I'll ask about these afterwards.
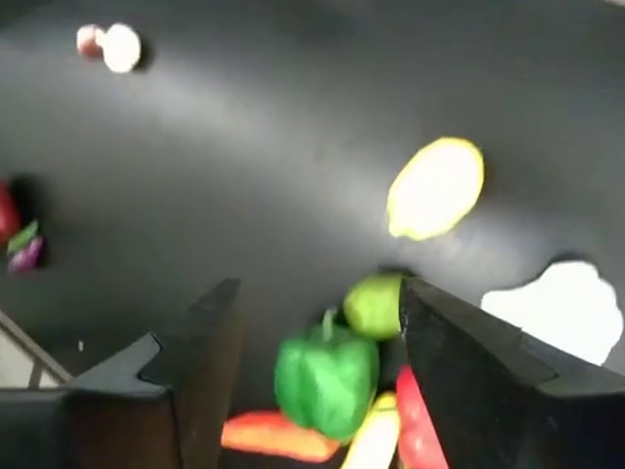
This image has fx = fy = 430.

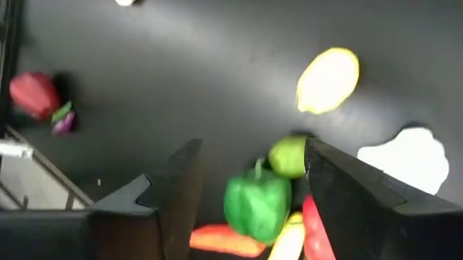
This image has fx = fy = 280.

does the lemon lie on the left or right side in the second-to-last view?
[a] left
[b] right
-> [b]
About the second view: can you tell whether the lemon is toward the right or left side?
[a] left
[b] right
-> [b]
